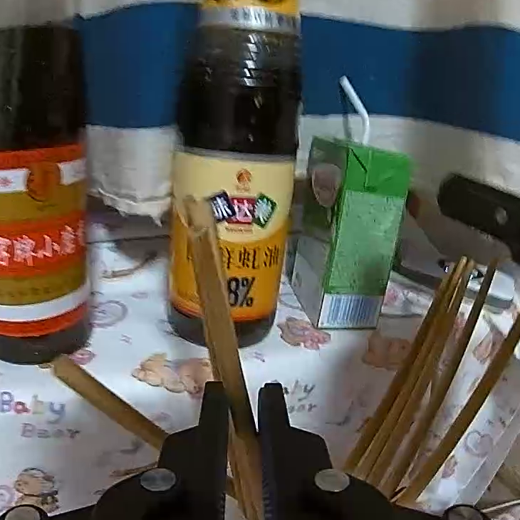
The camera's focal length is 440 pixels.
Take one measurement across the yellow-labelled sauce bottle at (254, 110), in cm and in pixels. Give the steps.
Real size: about 5.9 cm
Endpoints: (176, 104), (301, 114)
Apparent size = sqrt((301 - 176)^2 + (114 - 104)^2) = 125 px
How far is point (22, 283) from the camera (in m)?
0.175
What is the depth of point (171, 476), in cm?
7.9
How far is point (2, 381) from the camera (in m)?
0.176
